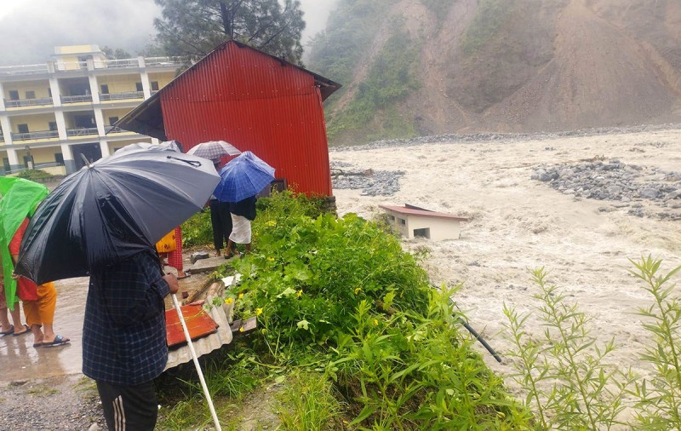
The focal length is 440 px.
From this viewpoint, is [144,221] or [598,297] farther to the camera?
[598,297]

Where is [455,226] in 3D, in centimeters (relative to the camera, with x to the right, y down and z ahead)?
(328, 30, 1245)

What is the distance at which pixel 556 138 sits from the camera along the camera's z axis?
29.6 meters

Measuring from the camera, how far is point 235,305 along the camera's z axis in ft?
14.2

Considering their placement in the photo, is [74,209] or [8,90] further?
[8,90]

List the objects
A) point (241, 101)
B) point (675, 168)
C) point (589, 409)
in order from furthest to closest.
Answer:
point (675, 168), point (241, 101), point (589, 409)

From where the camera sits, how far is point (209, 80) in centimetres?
1014

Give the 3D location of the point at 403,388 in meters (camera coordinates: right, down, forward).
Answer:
(0.49, 1.33, 3.36)

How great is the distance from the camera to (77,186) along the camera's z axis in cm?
240

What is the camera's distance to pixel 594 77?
4019 cm

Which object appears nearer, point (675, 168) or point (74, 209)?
point (74, 209)

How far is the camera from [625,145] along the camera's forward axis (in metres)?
22.5

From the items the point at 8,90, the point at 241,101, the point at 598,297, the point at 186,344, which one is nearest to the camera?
the point at 186,344

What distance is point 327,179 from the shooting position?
10891 mm

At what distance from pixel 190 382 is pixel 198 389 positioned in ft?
0.29

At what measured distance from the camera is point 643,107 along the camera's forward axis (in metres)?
36.0

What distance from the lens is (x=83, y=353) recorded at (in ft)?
8.27

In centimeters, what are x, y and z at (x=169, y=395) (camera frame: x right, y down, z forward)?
(-137, 144, 350)

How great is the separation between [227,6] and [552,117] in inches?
1193

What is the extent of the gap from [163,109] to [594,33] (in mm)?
46250

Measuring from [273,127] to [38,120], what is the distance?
1299 inches

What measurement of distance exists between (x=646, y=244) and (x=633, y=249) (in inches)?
19.2

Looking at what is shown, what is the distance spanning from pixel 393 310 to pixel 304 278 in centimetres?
96
